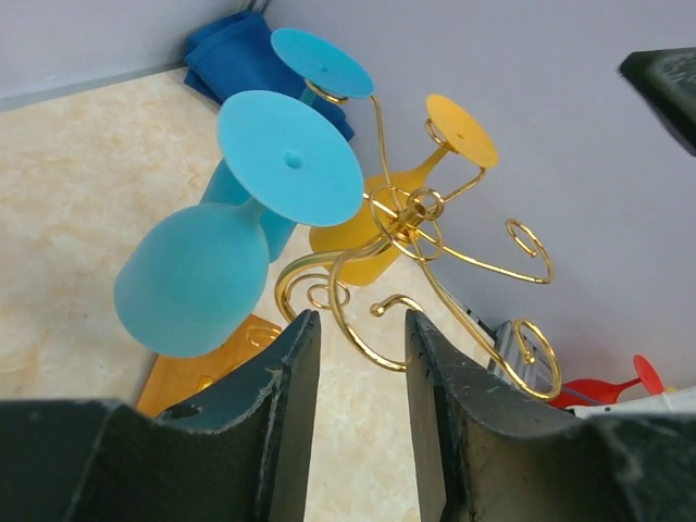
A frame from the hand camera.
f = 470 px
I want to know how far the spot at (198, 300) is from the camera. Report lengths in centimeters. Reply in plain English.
The range from the camera to the spot at (198, 300) is 28 cm.

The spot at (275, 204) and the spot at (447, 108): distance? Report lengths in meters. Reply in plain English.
As the crow flies, the spot at (275, 204) to the spot at (447, 108) is 0.23 m.

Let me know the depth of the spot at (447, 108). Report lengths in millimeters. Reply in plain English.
The spot at (447, 108) appears at a camera distance of 370 mm.

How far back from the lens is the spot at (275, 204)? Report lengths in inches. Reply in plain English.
Along the camera's viewing axis, the spot at (275, 204) is 8 in out.

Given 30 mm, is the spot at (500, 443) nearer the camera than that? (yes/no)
No

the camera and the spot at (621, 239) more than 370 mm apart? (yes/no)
Yes

